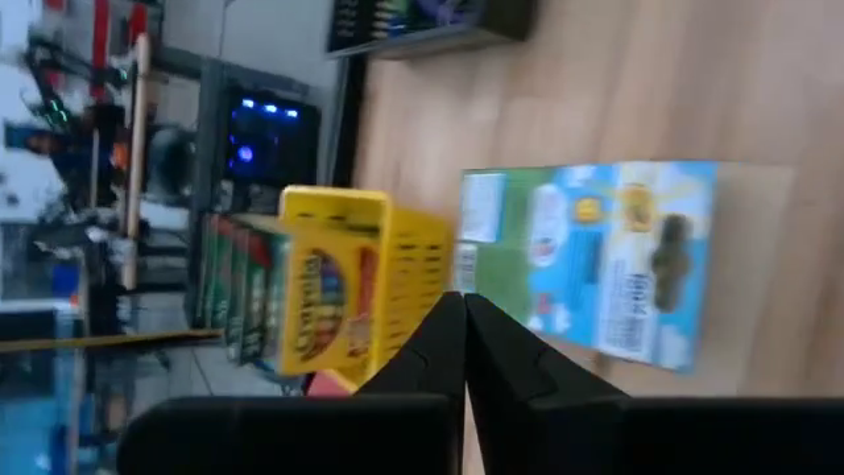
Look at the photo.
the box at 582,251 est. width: 7 centimeters
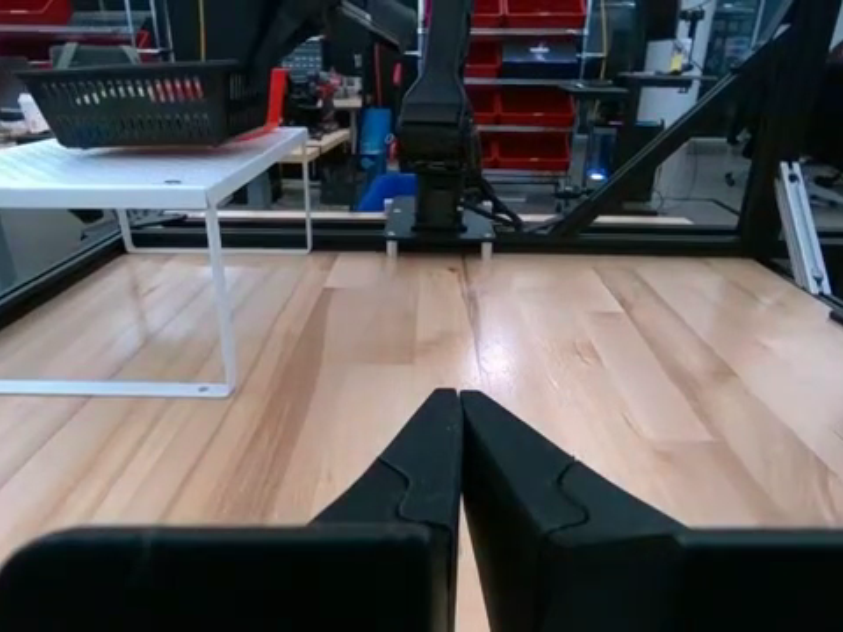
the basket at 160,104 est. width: 5 centimeters
